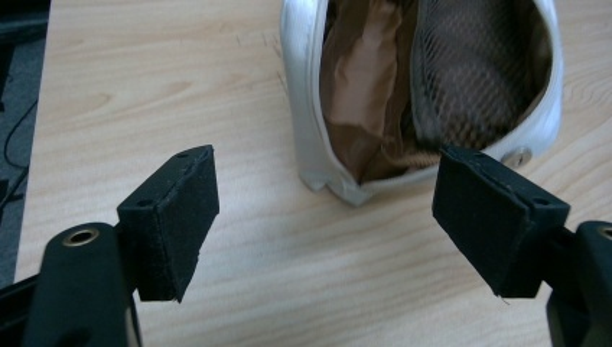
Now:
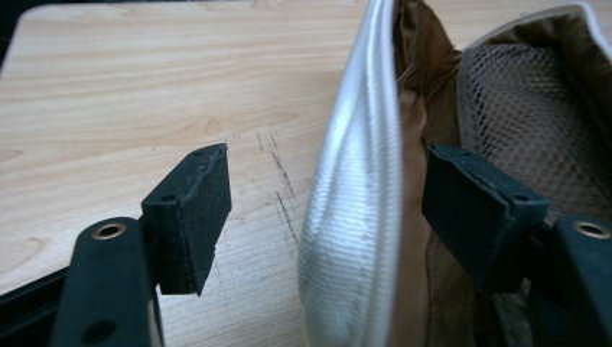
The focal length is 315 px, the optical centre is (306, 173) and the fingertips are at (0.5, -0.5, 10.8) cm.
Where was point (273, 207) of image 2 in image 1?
[273, 81]
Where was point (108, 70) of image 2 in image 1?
out of view
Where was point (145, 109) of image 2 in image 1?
[171, 14]
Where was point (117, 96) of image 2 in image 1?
[149, 5]
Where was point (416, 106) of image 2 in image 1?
[394, 15]
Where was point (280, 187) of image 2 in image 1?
[280, 69]
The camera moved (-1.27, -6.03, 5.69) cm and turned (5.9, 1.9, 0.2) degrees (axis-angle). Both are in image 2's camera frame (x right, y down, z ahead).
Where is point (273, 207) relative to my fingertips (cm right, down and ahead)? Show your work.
Same point in image 1: (273, 81)
Lens distortion: small
With the camera's turn undone = (273, 81) rotated by (-5.9, -1.9, -0.2) degrees = (263, 115)
Parallax in y = 115 - 207 = -92 px
Pixels from centre = 115 - 173 = -58 px
Depth = (focal length * move down - pixels from centre * move ahead) / parallax = (315 * (-6.03) - (-58) * 5.69) / (-92) = (-1899.45 - (-330.02)) / (-92) = -1569.43 / (-92) = 17.1 cm
Right of the camera = (x - centre x) * depth / focal length = (273 - 306) * 17.1 / 315 = -1.8 cm
Down from the camera = (y - centre y) * depth / focal length = (207 - 173) * 17.1 / 315 = 1.8 cm
From the fingertips = (right, down, depth) - fingertips = (-1.8, 1.8, 17.1) - (0.5, -0.5, 10.8) = (-2.3, 2.3, 6.3) cm
If I closed now, would that point be between the fingertips? no
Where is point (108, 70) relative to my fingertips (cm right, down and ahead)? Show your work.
Same point in image 1: out of view, so can't triangulate
Depth ≈ 22.4 cm
Right of the camera ≈ -14.2 cm
Down from the camera ≈ -7.5 cm
From the fingertips = (right, down, depth) - fingertips = (-14.2, -7.5, 22.4) - (0.5, -0.5, 10.8) = (-14.7, -7.0, 11.6) cm
If I closed now, would that point be between the fingertips? no
